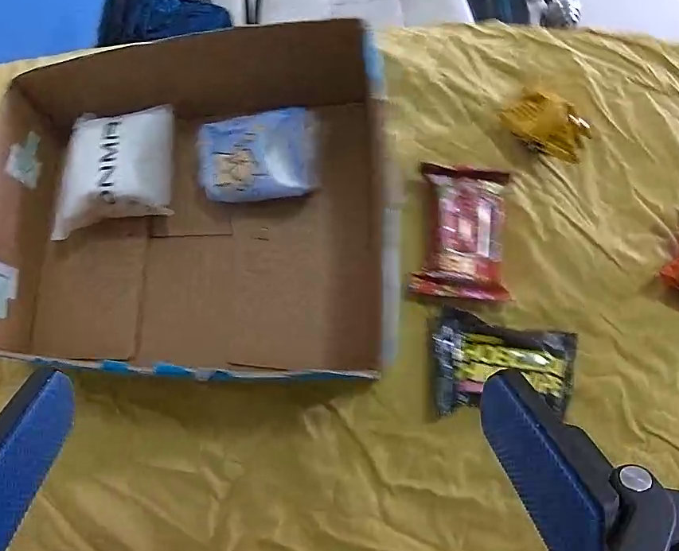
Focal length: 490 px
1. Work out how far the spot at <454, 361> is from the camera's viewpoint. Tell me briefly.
Its depth is about 37.2 cm.
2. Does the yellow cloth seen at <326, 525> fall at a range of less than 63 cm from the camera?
Yes.
